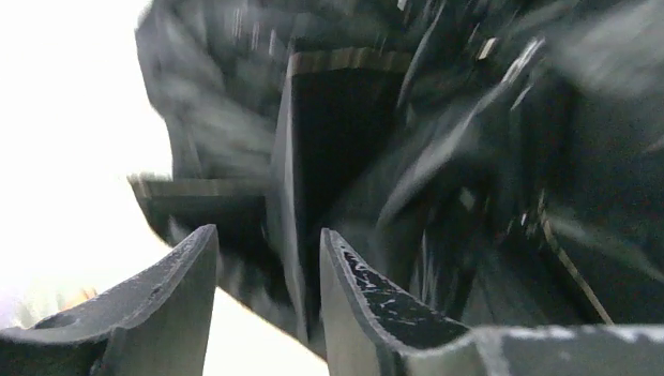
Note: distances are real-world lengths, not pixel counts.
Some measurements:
> From the point at (85, 80), how far is the point at (396, 340)? No need to be exact. Tell me briefly.
0.65 meters
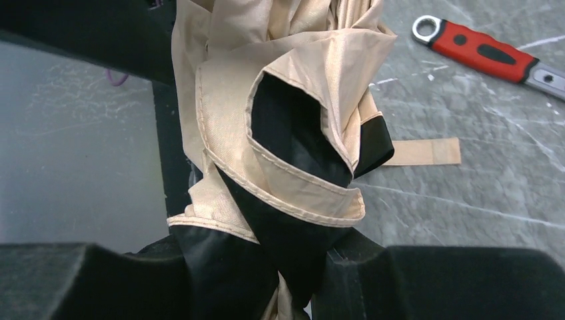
> From the point at (369, 191), how far is the point at (255, 16)? No need to be exact. Tell me briefly.
0.29 meters
